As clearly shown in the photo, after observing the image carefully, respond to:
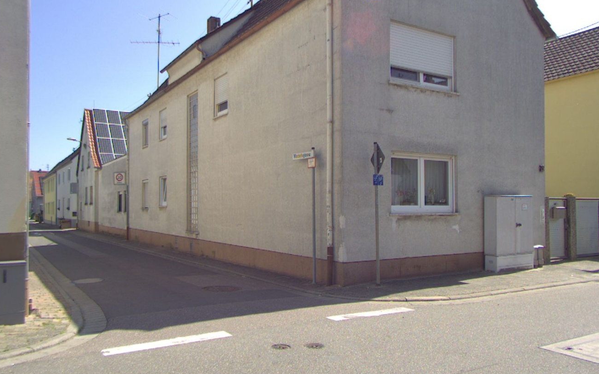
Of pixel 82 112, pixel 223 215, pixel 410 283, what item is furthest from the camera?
pixel 82 112

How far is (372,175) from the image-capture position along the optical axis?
9.08 m

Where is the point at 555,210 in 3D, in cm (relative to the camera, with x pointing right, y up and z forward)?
(707, -62, 1336)

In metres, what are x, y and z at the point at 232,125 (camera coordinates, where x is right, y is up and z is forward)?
(-1.91, 1.68, 12.68)

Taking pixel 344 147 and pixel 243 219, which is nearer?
pixel 344 147

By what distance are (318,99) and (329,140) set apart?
3.03ft

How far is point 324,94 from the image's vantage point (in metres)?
9.23

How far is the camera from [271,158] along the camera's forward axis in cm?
1097

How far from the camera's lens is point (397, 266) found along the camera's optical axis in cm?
990

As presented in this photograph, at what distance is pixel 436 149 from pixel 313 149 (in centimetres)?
295

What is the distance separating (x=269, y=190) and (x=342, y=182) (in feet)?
8.33

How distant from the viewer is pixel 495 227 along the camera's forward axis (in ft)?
36.9

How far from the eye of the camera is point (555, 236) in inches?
525

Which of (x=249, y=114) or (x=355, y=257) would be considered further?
(x=249, y=114)

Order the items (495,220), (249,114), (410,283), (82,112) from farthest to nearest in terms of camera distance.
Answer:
(82,112), (249,114), (495,220), (410,283)

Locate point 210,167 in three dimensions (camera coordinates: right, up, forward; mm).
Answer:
(-2770, 589, 13854)

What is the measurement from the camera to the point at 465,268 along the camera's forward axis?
11139mm

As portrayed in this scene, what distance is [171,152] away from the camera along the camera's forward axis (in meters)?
16.7

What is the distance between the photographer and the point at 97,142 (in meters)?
31.6

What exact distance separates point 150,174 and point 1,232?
533 inches

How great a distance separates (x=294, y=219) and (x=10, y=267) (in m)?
5.91

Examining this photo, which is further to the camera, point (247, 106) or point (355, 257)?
point (247, 106)

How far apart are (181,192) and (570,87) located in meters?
15.9
